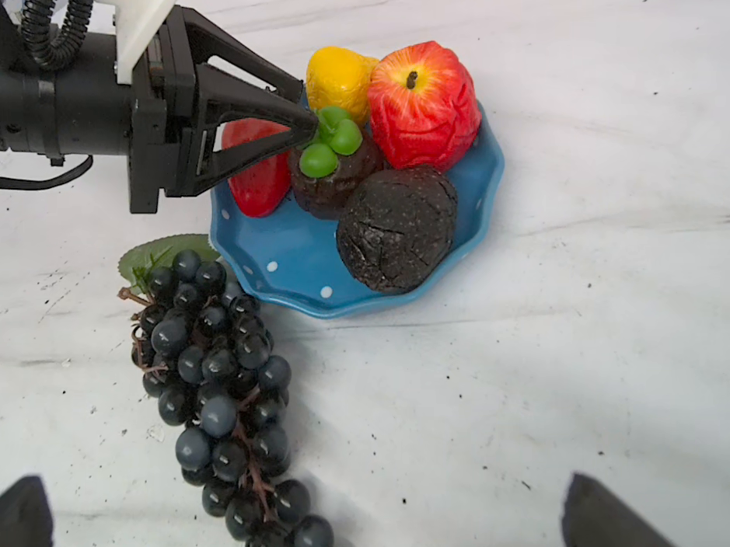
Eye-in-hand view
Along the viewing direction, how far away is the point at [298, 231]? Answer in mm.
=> 349 millimeters
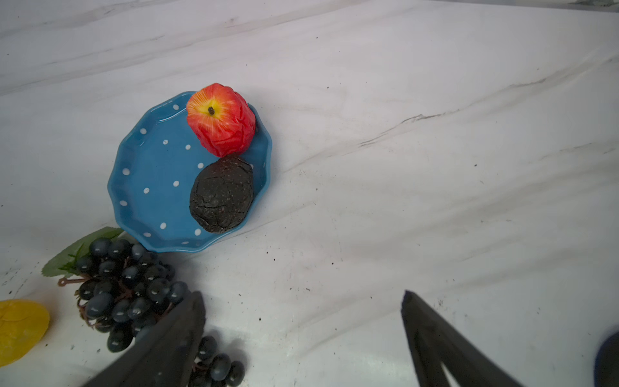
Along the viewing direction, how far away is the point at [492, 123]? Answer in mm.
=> 281 millimeters
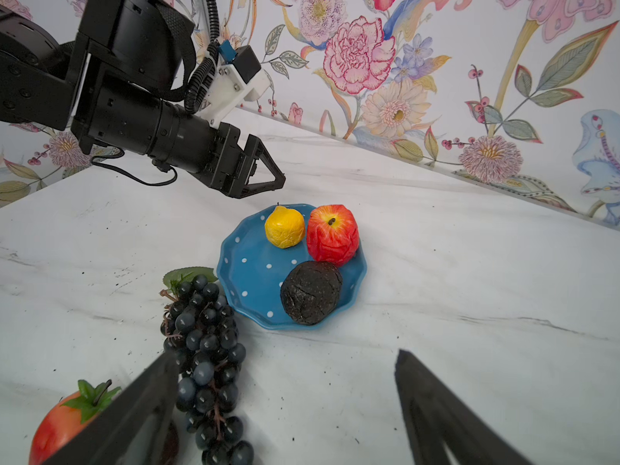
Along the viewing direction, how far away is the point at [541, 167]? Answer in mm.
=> 463 millimeters
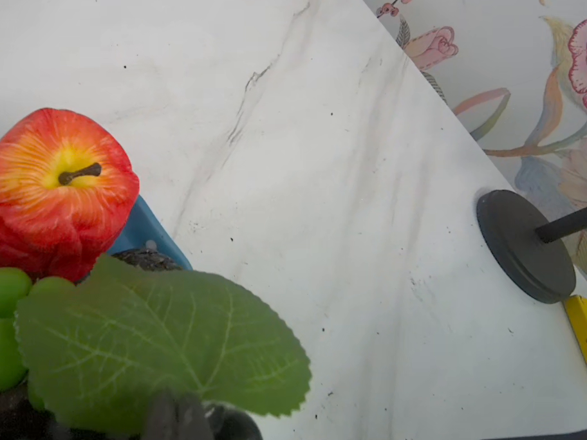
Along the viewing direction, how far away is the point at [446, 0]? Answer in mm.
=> 639 millimeters
